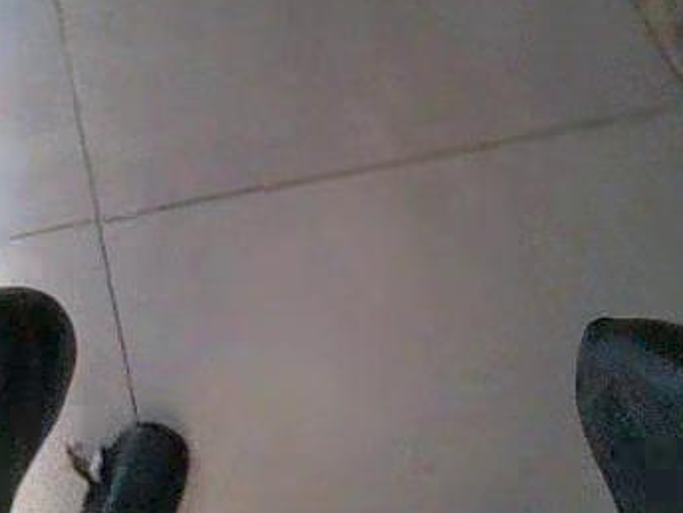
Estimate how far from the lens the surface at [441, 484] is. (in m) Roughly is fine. 0.65 meters
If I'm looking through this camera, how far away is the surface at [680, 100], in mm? 699 millimeters
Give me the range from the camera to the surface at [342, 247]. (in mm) 648 millimeters
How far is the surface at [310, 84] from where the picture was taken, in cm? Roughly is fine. 65 centimeters
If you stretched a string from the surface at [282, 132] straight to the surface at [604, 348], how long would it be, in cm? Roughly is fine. 57 centimeters
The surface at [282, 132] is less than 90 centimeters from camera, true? Yes
